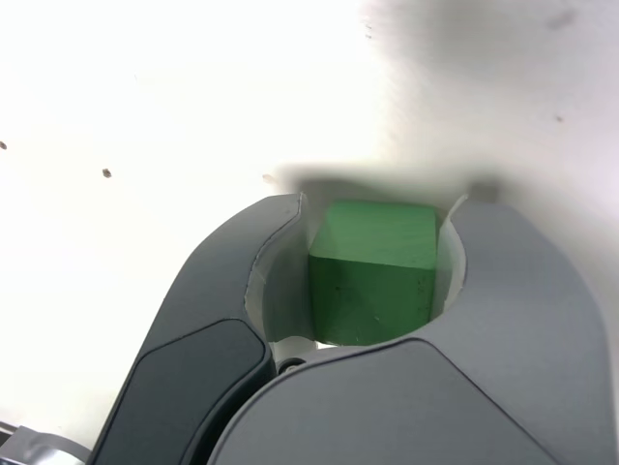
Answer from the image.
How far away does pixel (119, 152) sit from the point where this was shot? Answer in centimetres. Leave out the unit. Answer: 17
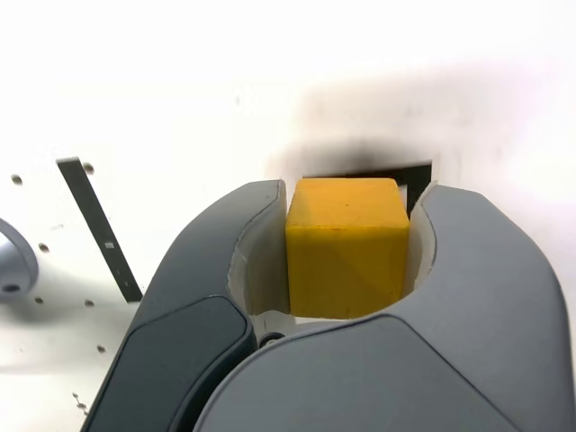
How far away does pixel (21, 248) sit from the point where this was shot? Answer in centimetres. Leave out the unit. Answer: 31
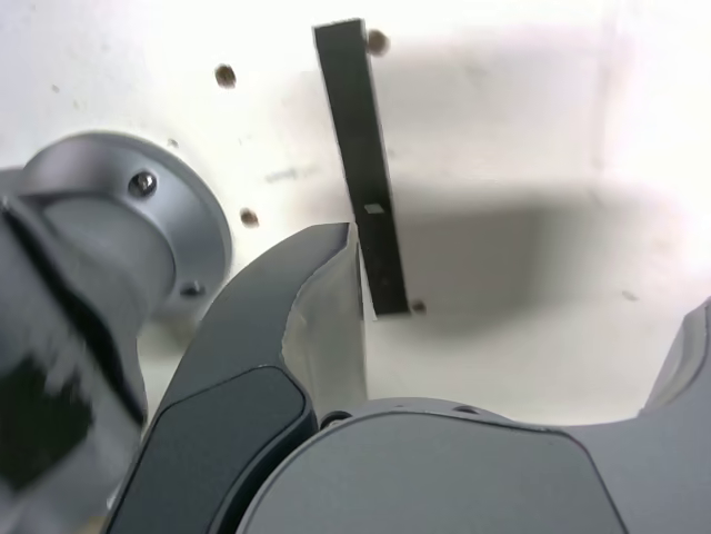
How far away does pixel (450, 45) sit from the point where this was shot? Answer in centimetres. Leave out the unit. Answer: 17
